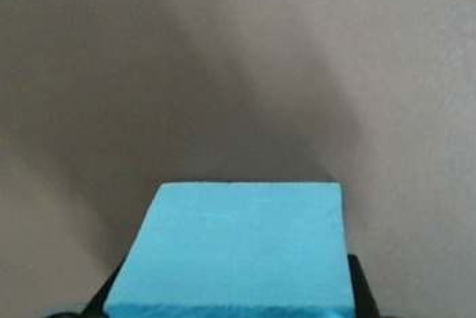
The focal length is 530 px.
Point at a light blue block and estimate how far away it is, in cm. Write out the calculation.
Location: (231, 309)
Edges: (107, 299), (351, 299)
Apparent size = 351 - 107 = 244 px
Real size ≈ 5.5 cm
Distance from the camera = focal length * real size / apparent size = 530 * 5.5 / 244 = 11.9 cm
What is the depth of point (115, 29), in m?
0.16
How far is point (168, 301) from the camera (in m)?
0.12
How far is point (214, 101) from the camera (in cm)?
16.5
